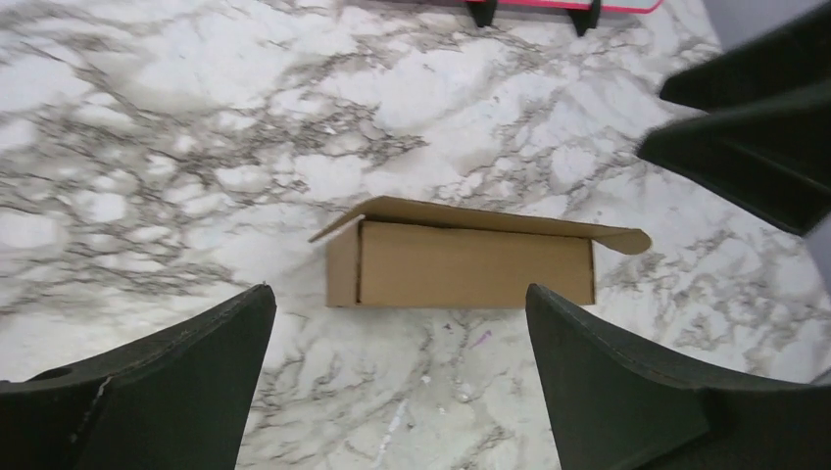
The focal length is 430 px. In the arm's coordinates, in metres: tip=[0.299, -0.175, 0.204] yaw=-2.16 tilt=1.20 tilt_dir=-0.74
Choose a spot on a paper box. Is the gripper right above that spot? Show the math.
Paper box: at (471, 265)
Spot straight below the gripper: (317, 335)
Offset right in the image ≈ 0.083 m
Offset up in the image ≈ 0.040 m
Image right, in the arm's axes = (cos(yaw), sin(yaw)) = (cos(-2.16), sin(-2.16)) = (-0.556, -0.831)
Image up, in the arm's axes = (-sin(yaw), cos(yaw)) = (0.831, -0.556)
Move = offset right × image right + offset up × image up = 0.083 × (-0.556, -0.831) + 0.040 × (0.831, -0.556) = (-0.013, -0.091) m
New position = tip + move = (0.299, -0.175) + (-0.013, -0.091) = (0.286, -0.266) m
Distance to move = √((-0.013)² + (-0.091)²) = 0.092 m
Lined up (within 0.02 m)? 0.092 ≥ 0.02, so no
